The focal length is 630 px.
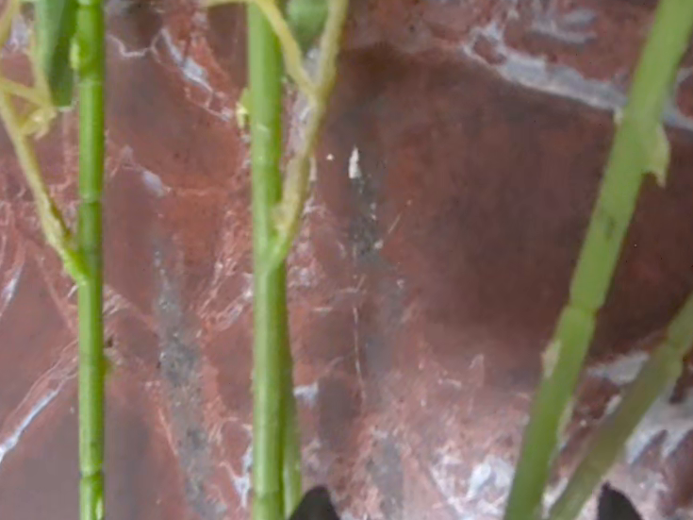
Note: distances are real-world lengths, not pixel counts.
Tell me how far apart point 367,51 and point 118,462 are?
0.111 metres

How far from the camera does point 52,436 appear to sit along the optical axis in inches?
7.17

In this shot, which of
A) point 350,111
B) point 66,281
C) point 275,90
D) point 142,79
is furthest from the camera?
point 66,281

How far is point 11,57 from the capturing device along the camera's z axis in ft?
0.554

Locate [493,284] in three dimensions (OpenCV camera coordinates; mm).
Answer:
(28, 4, 119)

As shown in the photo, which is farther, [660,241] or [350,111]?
[350,111]

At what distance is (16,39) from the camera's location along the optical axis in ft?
0.548

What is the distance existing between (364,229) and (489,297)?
1.11 inches

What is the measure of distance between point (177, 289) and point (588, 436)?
3.68 inches

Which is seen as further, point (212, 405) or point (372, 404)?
point (212, 405)

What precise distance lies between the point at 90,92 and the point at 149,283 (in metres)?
0.044

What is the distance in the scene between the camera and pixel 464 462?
128 millimetres

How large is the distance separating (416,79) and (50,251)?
10.4cm

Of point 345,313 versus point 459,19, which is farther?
point 345,313

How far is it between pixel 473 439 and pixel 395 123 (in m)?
0.059

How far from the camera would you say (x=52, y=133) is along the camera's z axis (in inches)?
6.54

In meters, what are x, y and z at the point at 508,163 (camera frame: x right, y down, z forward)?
(0.030, -0.017, 0.113)

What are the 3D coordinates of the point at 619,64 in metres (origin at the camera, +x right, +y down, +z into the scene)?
(0.047, -0.031, 0.100)

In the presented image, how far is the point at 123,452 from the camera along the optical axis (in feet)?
0.562

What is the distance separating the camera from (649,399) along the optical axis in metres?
0.105

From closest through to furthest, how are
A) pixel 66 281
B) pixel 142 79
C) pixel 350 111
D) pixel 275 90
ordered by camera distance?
1. pixel 275 90
2. pixel 350 111
3. pixel 142 79
4. pixel 66 281

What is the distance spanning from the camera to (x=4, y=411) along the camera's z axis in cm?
18.9

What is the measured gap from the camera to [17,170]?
17.4 centimetres
